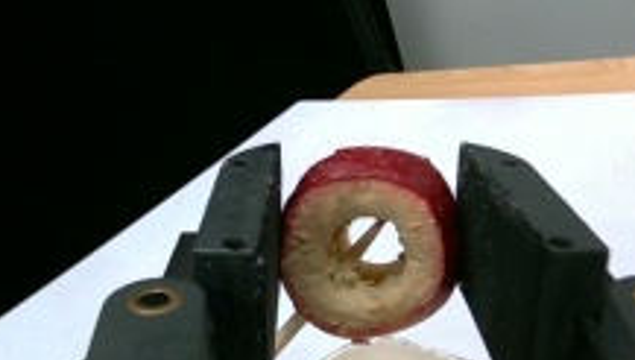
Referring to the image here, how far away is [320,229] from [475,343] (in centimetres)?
20.8

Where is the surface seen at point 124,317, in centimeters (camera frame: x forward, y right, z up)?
(6.5, -2.0, -1.4)

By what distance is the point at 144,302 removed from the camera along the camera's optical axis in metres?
0.069

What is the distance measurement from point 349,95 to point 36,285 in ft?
2.695

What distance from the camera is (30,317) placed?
1.572ft

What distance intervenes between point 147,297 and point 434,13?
184.1cm

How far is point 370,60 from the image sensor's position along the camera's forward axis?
5.039 ft

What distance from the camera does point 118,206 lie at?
127.4 cm

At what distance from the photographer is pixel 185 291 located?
0.227 feet

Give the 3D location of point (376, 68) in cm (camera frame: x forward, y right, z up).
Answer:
(155.4, 14.3, 27.3)

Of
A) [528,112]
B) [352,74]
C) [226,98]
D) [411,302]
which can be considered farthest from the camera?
[352,74]

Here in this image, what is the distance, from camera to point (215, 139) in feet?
4.595

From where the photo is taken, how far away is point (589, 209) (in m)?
0.318

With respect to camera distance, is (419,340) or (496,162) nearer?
(496,162)

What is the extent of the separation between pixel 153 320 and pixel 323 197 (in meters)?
0.030

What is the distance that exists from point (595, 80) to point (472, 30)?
4.449 ft

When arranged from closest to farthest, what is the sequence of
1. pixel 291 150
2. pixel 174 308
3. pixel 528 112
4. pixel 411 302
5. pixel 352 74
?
pixel 174 308, pixel 411 302, pixel 528 112, pixel 291 150, pixel 352 74

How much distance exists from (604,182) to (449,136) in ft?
0.457

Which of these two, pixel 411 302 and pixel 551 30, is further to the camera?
pixel 551 30

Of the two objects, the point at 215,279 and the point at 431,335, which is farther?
the point at 431,335

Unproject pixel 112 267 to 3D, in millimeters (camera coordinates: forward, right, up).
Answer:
(498, -160, -68)

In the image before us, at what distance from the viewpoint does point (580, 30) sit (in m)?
1.571

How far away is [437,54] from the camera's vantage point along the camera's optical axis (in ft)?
6.149
